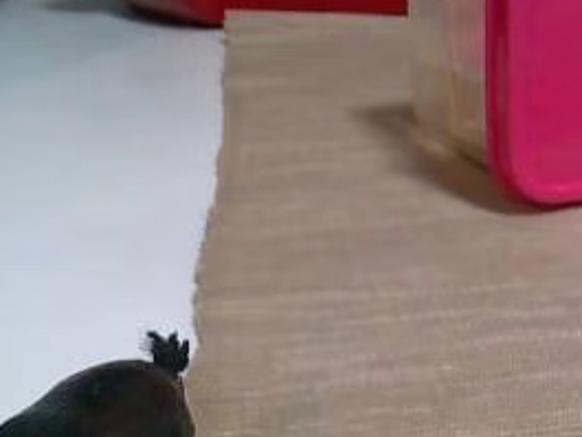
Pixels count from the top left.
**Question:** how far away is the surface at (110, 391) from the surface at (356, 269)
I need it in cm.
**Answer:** 8.8 centimetres.

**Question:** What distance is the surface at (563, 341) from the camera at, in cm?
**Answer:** 13.6 centimetres.

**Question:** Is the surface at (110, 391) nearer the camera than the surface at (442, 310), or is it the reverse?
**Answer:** The surface at (110, 391).

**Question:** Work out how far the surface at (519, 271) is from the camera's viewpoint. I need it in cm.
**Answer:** 16.3 centimetres.

